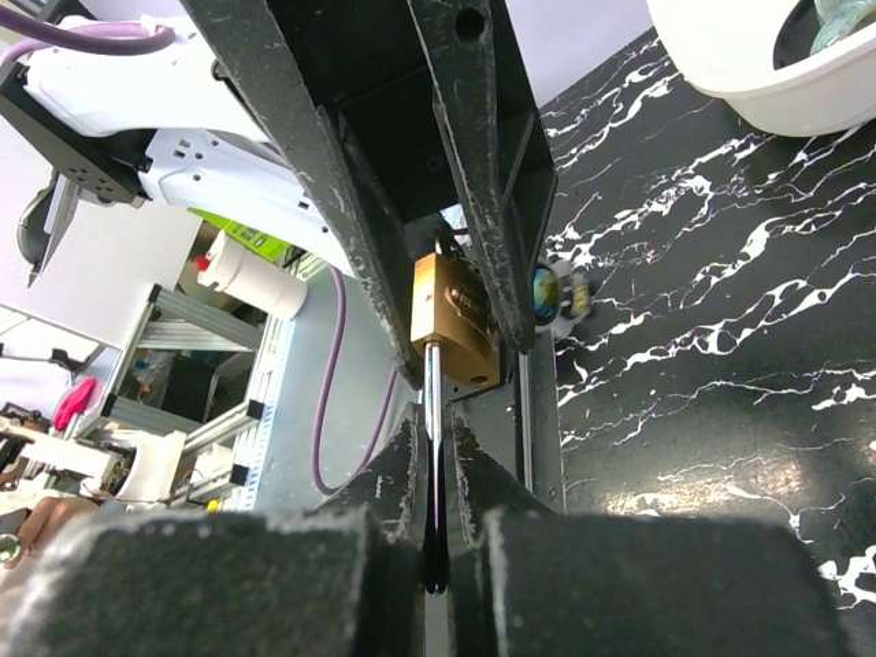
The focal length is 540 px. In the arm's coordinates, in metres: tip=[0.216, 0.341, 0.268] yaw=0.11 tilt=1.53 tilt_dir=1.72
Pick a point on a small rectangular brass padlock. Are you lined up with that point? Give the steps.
Small rectangular brass padlock: pixel (455, 322)
Spot straight below the gripper: (436, 404)
Error right in the picture ≈ 0.019 m
Error up in the picture ≈ 0.011 m
Picture right, in the arm's axes = (cos(yaw), sin(yaw)) = (cos(0.11), sin(0.11)) = (0.994, 0.110)
Picture up, in the arm's axes = (-sin(yaw), cos(yaw)) = (-0.110, 0.994)
Move = error right × picture right + error up × picture up = 0.019 × (0.994, 0.110) + 0.011 × (-0.110, 0.994) = (0.018, 0.013) m
New position = tip + move = (0.216, 0.341) + (0.018, 0.013) = (0.234, 0.354) m
Distance to move = √(0.018² + 0.013²) = 0.022 m
Lined up (within 0.02 m)? 0.022 ≥ 0.02, so no
